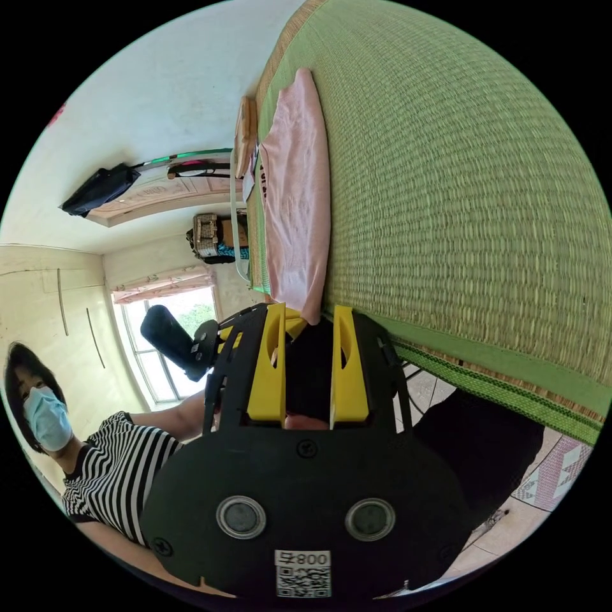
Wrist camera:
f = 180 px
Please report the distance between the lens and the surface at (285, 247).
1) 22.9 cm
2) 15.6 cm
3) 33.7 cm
3)

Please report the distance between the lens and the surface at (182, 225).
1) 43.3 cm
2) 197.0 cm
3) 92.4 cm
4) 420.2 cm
2)

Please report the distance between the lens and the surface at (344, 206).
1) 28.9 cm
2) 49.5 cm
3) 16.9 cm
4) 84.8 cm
3)

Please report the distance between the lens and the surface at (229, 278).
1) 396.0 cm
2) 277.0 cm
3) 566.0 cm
2)

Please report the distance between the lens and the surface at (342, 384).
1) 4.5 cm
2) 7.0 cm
2)

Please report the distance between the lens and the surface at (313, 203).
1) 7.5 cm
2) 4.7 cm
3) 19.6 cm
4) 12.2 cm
3)

